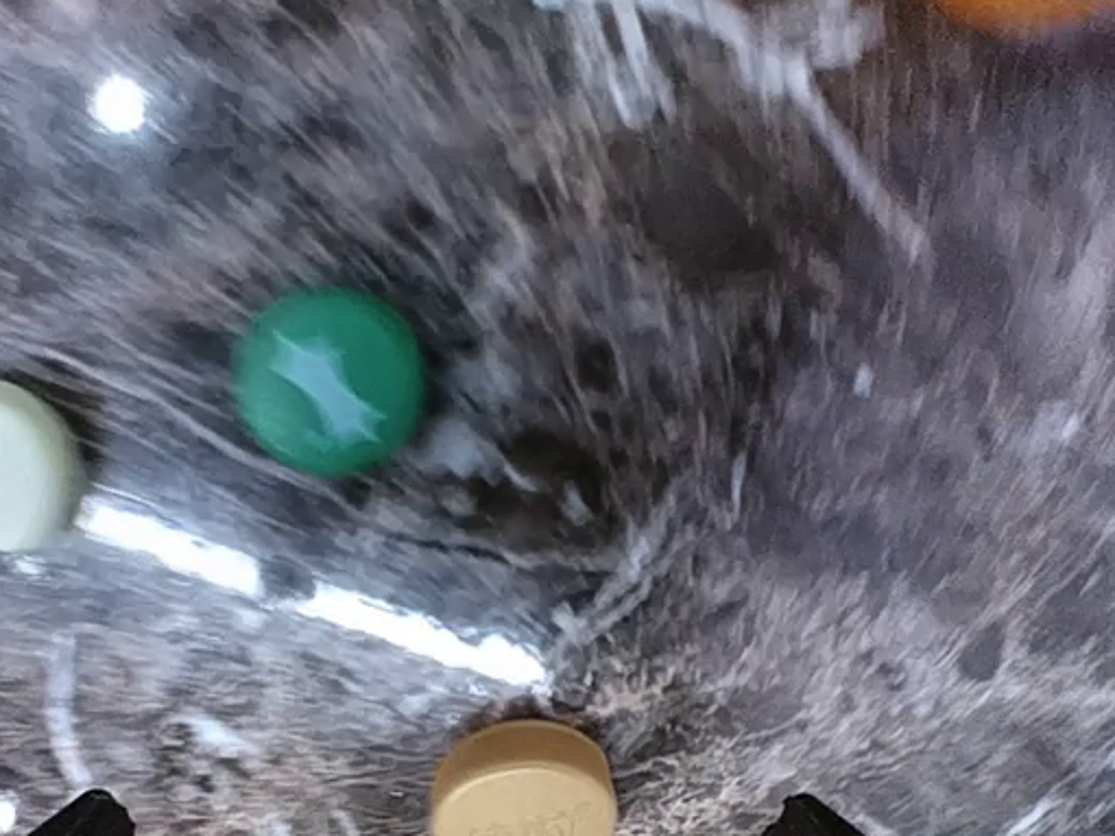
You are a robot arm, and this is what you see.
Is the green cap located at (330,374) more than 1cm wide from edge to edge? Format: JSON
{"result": true}

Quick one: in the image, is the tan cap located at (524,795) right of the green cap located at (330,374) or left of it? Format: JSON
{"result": "right"}

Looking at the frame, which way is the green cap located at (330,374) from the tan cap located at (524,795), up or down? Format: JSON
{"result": "up"}

